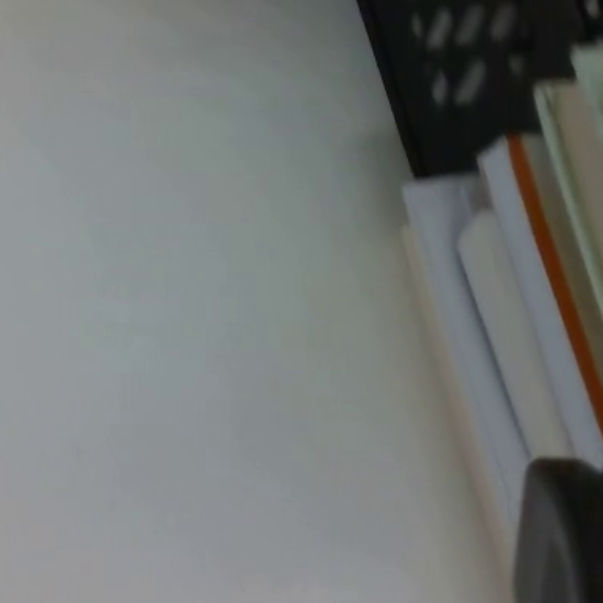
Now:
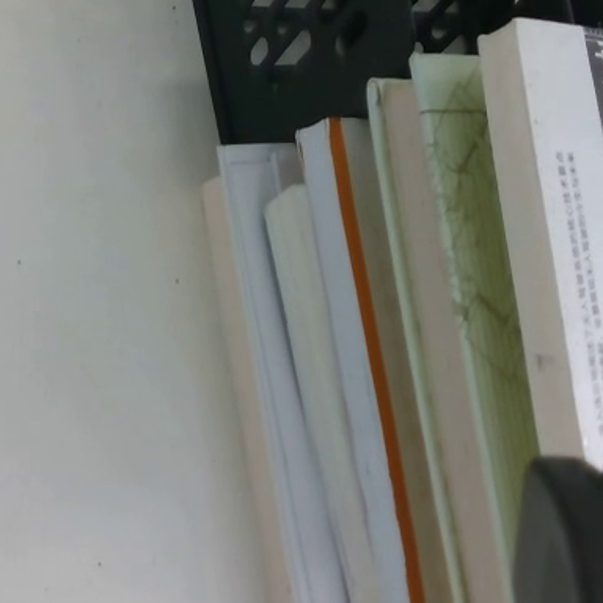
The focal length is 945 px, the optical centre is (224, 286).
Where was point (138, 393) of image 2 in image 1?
[356, 445]
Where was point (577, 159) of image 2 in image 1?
out of view
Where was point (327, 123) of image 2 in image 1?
[505, 141]
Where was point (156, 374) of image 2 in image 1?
[372, 424]
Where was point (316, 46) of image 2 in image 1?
[490, 68]
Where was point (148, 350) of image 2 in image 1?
[361, 401]
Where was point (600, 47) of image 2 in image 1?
out of view
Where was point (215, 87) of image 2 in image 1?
[404, 130]
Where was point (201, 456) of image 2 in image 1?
[432, 506]
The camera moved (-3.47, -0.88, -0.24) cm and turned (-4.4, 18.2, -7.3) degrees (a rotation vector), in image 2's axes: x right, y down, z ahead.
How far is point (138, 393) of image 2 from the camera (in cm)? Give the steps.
Same point in image 1: (356, 445)
Lens distortion: small
Corrected for the turn = (356, 445) rotated by (4.4, -18.2, 7.3) degrees = (37, 368)
Shift in x = 37 - 138 = -101 px
Pixels from centre = 37 - 224 = -187 px
Depth = (focal length * move right - pixels from centre * move ahead) / shift = (945 * (-3.47) - (-187) * (-0.24)) / (-101) = (-3279.15 - 44.88) / (-101) = -3324.03 / (-101) = 32.9 cm
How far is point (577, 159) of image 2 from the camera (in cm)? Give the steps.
Same point in image 1: out of view, so can't triangulate
Estimated depth ≈ 24.4 cm
